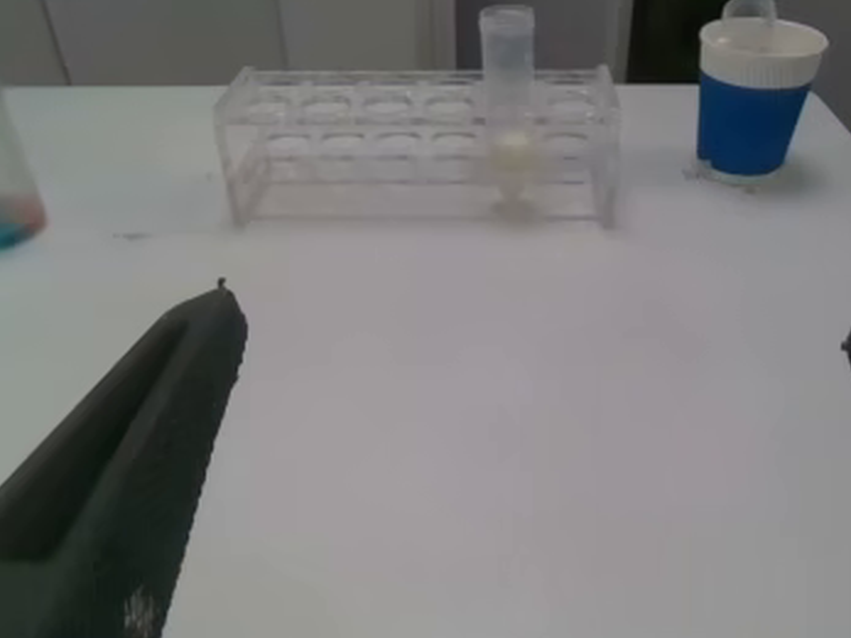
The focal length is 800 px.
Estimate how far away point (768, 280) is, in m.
0.444
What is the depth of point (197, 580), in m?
0.297
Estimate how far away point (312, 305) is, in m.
0.432
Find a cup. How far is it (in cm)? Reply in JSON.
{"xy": [761, 55], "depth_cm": 47.9}
